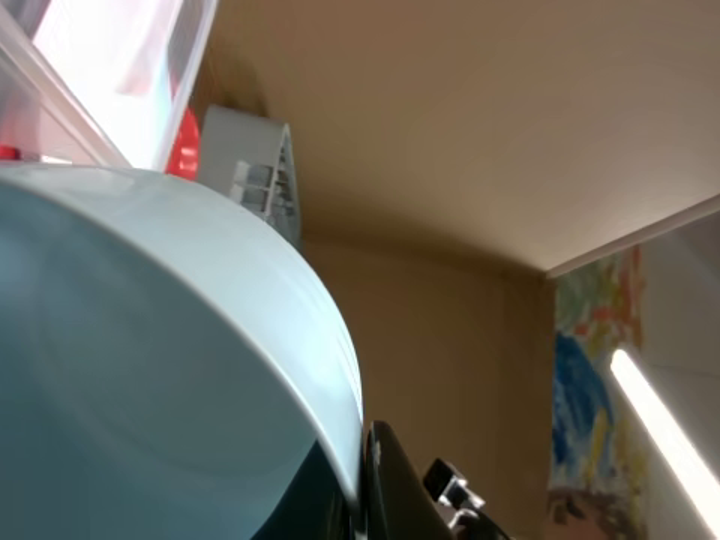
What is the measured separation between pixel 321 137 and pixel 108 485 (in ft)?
2.219

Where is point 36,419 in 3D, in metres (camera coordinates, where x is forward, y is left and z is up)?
(0.119, 0.080, -0.037)

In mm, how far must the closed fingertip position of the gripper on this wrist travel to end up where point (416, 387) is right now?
1129

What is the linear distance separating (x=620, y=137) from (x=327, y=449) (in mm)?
696

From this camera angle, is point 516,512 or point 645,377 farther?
point 645,377

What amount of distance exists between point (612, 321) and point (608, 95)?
2087mm

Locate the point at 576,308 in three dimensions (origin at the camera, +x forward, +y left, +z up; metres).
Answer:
(2.377, -1.062, -0.188)

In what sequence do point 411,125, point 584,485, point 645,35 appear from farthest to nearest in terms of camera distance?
point 584,485 → point 411,125 → point 645,35

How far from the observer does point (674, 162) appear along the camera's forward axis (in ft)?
2.210

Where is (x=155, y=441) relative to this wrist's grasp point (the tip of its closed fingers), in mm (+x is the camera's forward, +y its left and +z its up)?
(35, 54, -12)

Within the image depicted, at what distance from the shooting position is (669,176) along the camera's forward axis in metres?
0.709

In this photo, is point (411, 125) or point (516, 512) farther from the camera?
point (516, 512)

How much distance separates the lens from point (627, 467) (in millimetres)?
2276

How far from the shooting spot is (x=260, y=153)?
0.605 metres

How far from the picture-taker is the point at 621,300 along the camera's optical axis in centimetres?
237.5

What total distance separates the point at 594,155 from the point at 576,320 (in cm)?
188.0

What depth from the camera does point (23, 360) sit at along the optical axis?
11.6 cm

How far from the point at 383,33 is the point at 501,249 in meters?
0.673

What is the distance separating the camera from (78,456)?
0.405 ft

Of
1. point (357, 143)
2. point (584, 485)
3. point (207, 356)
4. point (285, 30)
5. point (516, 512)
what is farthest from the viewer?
point (584, 485)

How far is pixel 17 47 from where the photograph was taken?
0.135 m

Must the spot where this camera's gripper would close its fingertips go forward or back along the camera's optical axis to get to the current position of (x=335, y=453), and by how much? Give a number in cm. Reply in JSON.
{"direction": "back", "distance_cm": 2.9}

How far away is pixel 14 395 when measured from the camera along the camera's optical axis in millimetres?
116

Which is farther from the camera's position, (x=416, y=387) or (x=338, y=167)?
(x=416, y=387)

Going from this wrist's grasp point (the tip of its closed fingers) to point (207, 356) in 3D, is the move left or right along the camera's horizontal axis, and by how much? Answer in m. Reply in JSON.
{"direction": "left", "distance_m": 0.038}

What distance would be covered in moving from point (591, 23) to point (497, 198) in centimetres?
40.7

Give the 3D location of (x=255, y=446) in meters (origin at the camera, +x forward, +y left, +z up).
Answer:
(0.127, 0.027, -0.046)
